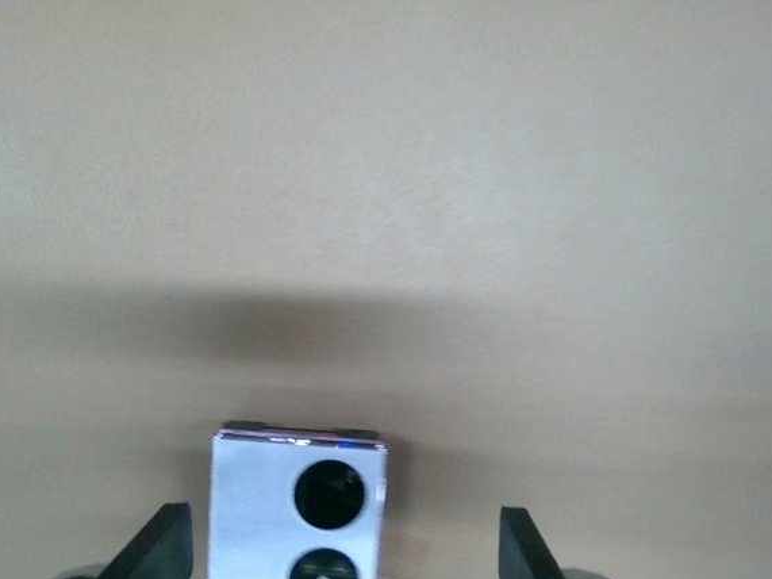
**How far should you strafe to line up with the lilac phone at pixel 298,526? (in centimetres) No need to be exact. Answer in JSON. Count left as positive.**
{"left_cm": 3}

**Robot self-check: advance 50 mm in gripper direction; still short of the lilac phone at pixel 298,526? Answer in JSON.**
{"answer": true}

